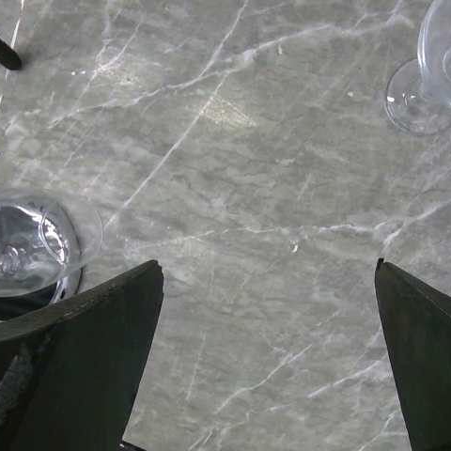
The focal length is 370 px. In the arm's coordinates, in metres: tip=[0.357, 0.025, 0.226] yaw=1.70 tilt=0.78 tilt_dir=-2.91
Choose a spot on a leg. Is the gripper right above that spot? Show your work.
Leg: at (6, 55)
Where the gripper would land: (302, 221)
Gap right in the picture ≈ -0.282 m
Gap up in the picture ≈ 0.160 m
Picture right, in the arm's axes = (cos(yaw), sin(yaw)) = (cos(1.70), sin(1.70)) = (-0.129, 0.992)
Picture up, in the arm's axes = (-sin(yaw), cos(yaw)) = (-0.992, -0.129)
Move = gap right × picture right + gap up × picture up = -0.282 × (-0.129, 0.992) + 0.160 × (-0.992, -0.129) = (-0.122, -0.300) m
Goal = tip + move = (0.357, 0.025) + (-0.122, -0.300) = (0.235, -0.275) m
Length of the move = √((-0.122)² + (-0.300)²) = 0.324 m
Lined up (within 0.02 m)? 0.324 ≥ 0.02, so no
